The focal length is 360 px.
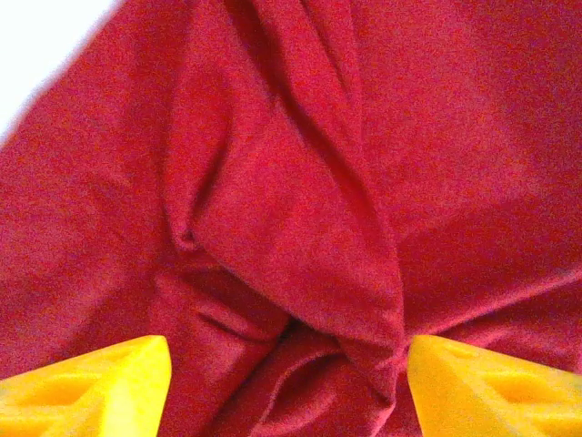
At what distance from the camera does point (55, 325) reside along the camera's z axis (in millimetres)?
140

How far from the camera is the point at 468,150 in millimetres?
184

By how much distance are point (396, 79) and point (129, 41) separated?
0.415 ft

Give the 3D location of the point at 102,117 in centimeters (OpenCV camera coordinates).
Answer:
(-7.7, -4.3, 14.9)

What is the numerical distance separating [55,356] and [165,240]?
6.1cm

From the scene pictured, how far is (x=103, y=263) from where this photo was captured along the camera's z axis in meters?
0.15

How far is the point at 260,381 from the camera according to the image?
143 millimetres

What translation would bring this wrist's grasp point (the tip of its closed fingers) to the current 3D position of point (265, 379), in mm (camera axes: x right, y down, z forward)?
(-9, 29, 50)

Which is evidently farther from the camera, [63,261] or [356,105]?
[356,105]

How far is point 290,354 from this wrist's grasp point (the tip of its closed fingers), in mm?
55

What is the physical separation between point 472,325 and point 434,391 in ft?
0.34

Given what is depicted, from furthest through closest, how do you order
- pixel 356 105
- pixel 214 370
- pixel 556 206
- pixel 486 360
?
pixel 556 206 → pixel 356 105 → pixel 214 370 → pixel 486 360

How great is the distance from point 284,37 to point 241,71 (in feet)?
0.08

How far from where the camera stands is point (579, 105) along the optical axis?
197 millimetres

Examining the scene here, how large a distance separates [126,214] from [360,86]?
12.2cm

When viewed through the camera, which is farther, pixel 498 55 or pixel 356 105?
pixel 498 55

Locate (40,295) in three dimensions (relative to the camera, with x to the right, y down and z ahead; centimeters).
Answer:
(-9.8, 3.0, 14.1)

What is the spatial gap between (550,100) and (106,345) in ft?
0.83

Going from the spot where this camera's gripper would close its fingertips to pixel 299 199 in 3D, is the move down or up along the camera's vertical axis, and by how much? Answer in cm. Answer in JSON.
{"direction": "up", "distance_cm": 4.3}

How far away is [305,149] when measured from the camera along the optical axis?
0.492 ft

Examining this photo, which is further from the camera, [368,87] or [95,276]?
[368,87]

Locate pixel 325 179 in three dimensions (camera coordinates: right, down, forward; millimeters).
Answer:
(16, -17, 149)

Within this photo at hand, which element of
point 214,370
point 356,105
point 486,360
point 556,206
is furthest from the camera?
point 556,206

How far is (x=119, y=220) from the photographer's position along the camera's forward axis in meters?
0.15

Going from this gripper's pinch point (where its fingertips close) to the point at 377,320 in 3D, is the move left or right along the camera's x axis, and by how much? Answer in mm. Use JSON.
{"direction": "right", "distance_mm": 35}

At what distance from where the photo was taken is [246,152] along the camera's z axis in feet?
0.47

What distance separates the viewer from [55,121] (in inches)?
5.69
